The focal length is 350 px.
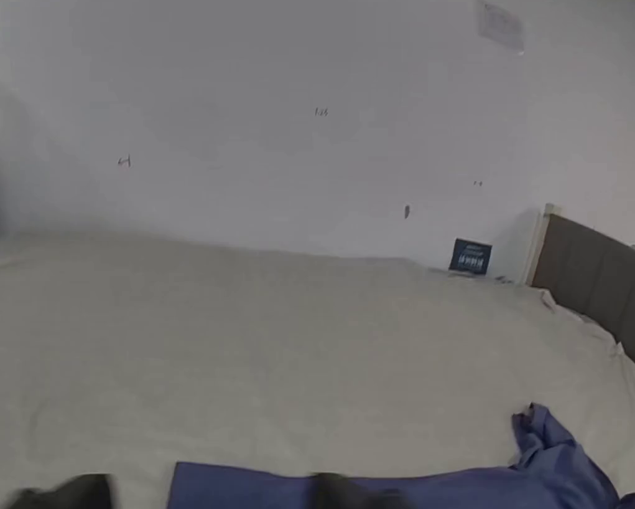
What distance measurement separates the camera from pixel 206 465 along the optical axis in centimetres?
30.5

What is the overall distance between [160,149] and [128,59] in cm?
34.4

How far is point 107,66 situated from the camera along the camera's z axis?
0.957 metres

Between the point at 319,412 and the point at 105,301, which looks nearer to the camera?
the point at 319,412

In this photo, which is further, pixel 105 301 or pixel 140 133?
pixel 140 133

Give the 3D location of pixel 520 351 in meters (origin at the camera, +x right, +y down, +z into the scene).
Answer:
(0.473, 0.188, 0.718)

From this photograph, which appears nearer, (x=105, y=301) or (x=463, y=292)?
(x=105, y=301)

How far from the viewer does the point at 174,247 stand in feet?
3.269

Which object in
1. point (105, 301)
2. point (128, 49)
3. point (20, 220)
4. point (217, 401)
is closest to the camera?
point (217, 401)

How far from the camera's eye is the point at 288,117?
111.2cm

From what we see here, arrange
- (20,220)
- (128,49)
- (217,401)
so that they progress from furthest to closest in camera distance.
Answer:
1. (20,220)
2. (128,49)
3. (217,401)

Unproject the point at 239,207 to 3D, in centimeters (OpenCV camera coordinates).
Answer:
(-25.3, -16.2, 116.3)

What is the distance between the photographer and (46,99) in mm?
940

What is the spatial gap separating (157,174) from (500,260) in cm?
133.4

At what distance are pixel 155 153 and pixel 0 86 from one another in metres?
0.723

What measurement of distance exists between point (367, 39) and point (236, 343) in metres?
1.066

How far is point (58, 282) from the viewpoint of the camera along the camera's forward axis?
0.629 meters

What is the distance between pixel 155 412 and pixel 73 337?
23.3cm

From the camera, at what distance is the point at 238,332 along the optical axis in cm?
58.2

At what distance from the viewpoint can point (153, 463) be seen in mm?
288

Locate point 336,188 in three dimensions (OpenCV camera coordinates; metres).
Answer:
(0.070, -0.221, 1.197)

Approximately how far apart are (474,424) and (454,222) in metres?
0.944

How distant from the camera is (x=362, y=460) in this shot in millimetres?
364
